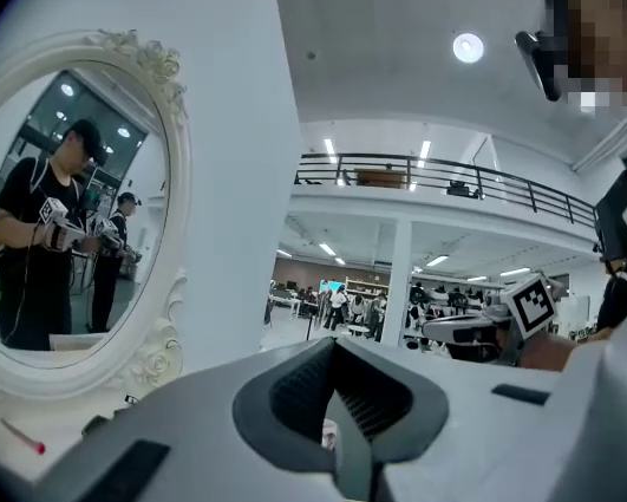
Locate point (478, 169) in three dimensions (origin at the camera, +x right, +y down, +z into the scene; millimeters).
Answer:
(3007, -1531, 2338)

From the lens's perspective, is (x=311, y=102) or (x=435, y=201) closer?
(x=435, y=201)

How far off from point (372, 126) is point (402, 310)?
4.365 metres

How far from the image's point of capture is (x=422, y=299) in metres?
2.267

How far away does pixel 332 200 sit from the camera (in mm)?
2834

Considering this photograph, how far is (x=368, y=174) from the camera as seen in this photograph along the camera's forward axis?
2936mm

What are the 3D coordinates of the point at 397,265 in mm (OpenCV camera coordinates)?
(1175, 201, 2342)

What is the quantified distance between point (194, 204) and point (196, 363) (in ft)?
1.571

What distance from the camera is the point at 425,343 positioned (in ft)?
7.669

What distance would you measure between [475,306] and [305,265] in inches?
188.45

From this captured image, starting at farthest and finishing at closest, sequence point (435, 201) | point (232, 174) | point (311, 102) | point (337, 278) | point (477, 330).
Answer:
1. point (337, 278)
2. point (311, 102)
3. point (435, 201)
4. point (232, 174)
5. point (477, 330)

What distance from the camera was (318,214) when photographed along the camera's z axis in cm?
305.0

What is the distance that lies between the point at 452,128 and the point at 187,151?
523.5 cm

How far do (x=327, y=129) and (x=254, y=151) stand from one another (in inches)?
188.05

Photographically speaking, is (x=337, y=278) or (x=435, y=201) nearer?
(x=435, y=201)

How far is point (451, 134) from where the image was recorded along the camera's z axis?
3186mm

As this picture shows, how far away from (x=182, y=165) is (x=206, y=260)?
10.48 inches

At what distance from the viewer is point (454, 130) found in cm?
306.3

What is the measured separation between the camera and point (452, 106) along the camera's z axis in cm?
240.4

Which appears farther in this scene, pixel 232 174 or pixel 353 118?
pixel 353 118

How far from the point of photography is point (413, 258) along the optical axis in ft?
13.795

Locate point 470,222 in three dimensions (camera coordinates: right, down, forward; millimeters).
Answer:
(2387, -444, 2136)

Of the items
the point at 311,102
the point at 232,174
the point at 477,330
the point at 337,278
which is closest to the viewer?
the point at 477,330
